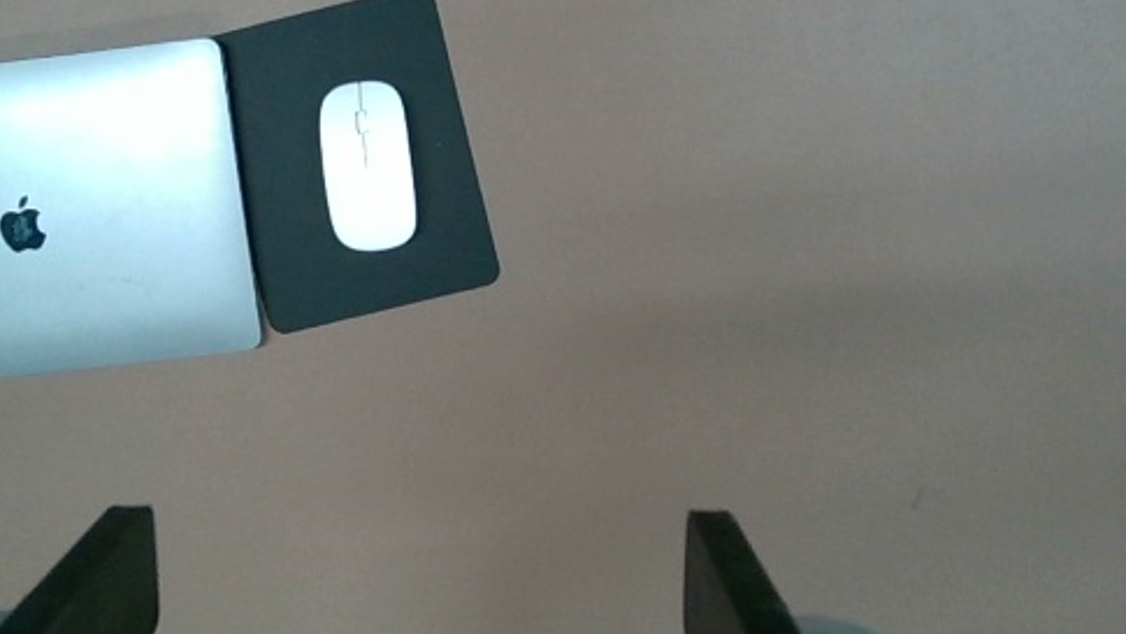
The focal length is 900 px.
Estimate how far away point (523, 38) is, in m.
0.608
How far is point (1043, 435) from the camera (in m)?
0.643
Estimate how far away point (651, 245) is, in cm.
62.4
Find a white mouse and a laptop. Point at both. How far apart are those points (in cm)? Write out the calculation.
White mouse: at (363, 119), depth ~ 59.6 cm
Laptop: at (33, 217), depth ~ 60.0 cm
Difference across the image ~ 23.1 cm
Depth difference = 60.0 - 59.6 = 0.4 cm
Straight-line distance = sqrt(difference across the image**2 + depth difference**2) = sqrt(23.1**2 + 0.4**2) = 23.1 cm
